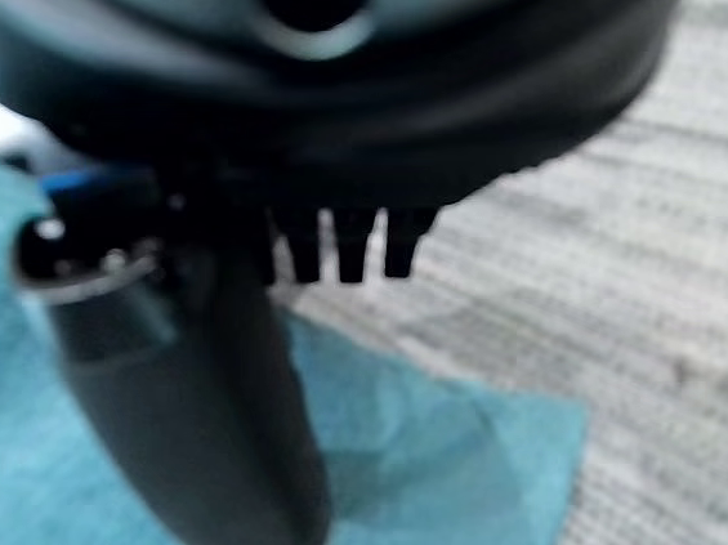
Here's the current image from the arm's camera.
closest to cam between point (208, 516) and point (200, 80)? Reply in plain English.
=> It looks like point (200, 80) is nearer.
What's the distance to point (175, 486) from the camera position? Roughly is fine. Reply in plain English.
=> Its depth is about 64mm.
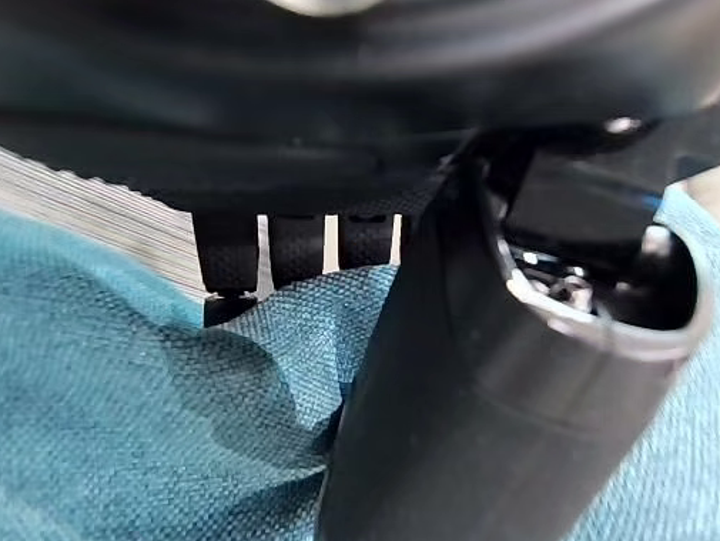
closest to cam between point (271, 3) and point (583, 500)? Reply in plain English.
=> It looks like point (271, 3) is nearer.
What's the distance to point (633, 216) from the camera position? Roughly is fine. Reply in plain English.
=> Its depth is about 63mm.
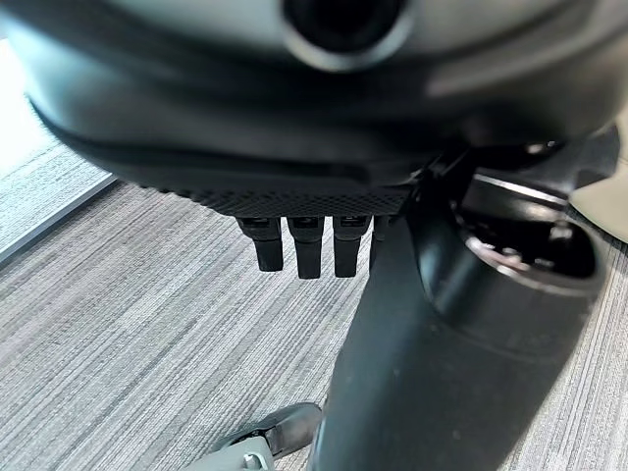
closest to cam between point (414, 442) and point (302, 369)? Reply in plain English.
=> It looks like point (414, 442) is nearer.
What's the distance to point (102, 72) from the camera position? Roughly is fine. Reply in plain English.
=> Its depth is about 48mm.
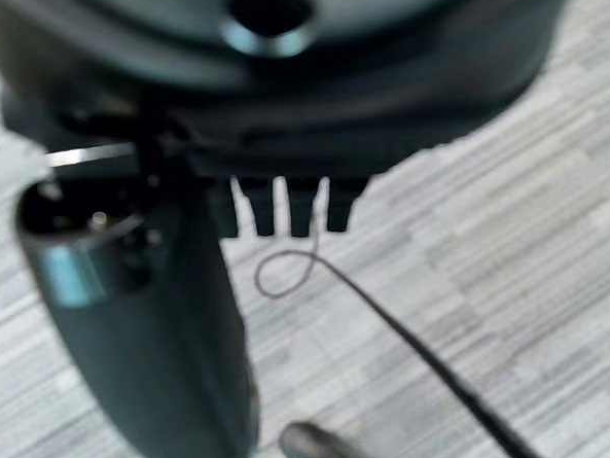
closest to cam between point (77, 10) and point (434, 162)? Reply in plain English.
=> It looks like point (77, 10) is nearer.
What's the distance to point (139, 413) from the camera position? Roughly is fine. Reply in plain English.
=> Its depth is about 61mm.
